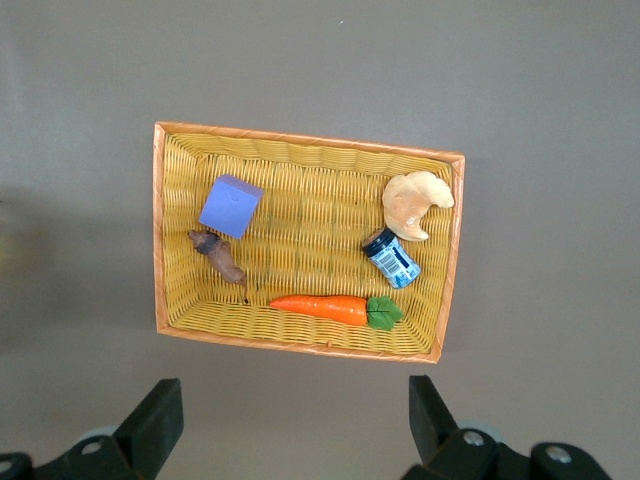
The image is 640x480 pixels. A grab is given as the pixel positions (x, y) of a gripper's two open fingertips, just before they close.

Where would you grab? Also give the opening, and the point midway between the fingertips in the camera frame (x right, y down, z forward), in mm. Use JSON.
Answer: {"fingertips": [[206, 193], [262, 217]], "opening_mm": 82, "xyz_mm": [-119, -49, 524]}

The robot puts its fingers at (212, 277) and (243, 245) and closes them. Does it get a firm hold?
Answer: Yes

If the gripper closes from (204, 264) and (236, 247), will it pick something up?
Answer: Yes

